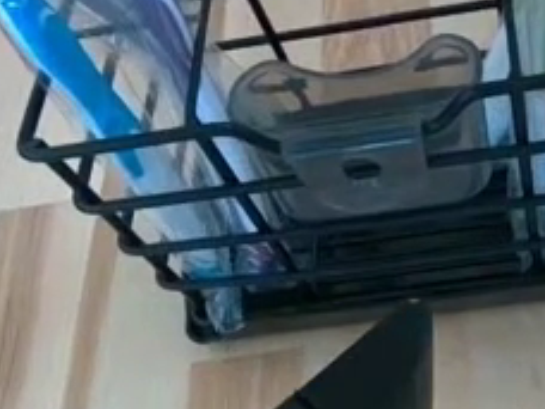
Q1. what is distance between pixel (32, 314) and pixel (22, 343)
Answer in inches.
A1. 0.4 inches.

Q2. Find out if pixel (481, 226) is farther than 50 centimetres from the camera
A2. Nope.

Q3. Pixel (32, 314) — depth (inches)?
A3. 11.6 inches.

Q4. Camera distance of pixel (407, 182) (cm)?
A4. 18.1 centimetres.

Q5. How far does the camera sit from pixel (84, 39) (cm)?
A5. 18.1 centimetres.

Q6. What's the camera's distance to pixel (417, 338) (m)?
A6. 0.089 metres.

